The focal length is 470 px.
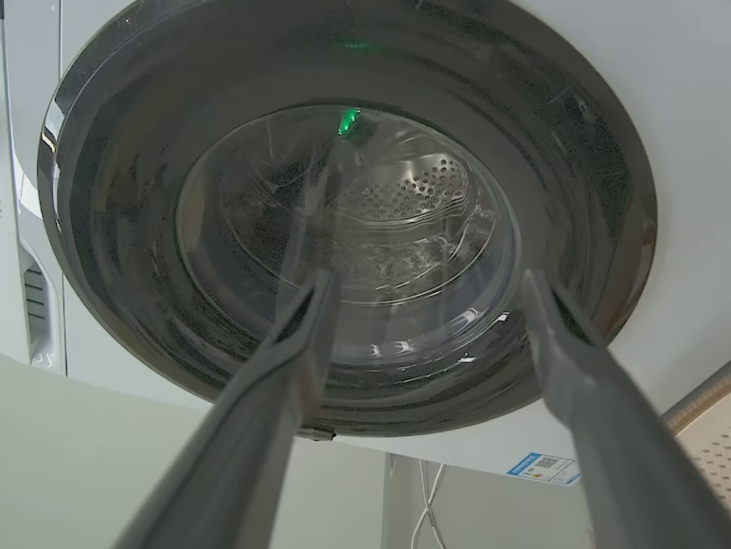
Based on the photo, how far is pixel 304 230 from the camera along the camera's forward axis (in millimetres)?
469

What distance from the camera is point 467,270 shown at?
468 millimetres

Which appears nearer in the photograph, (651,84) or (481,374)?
(651,84)

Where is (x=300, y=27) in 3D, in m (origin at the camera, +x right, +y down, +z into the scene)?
(-0.038, -0.146, 0.273)

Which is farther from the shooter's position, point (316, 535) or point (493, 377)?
point (316, 535)

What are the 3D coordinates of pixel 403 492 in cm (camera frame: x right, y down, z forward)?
(12.0, 68.0, 147.2)

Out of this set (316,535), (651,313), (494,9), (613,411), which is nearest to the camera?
(613,411)

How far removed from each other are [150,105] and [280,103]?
0.281 feet

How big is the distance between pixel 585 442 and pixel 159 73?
1.058 ft

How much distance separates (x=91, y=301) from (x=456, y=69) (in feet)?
1.23

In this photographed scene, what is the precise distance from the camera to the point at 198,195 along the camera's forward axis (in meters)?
0.40

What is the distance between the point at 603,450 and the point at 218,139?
1.119ft

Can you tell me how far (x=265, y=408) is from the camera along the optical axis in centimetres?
7.9

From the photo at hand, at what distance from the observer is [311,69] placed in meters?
0.29

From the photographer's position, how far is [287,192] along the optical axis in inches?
17.13

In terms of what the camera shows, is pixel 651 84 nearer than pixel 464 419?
Yes

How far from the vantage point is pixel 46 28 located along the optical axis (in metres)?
0.34

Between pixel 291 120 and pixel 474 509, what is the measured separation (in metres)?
0.98

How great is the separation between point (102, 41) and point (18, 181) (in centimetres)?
19.8

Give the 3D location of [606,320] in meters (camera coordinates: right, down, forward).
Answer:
(0.215, 0.041, 0.396)

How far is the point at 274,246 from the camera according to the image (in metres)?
0.47

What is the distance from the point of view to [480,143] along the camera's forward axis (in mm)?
321

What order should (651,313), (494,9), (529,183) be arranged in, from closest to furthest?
(494,9) → (529,183) → (651,313)
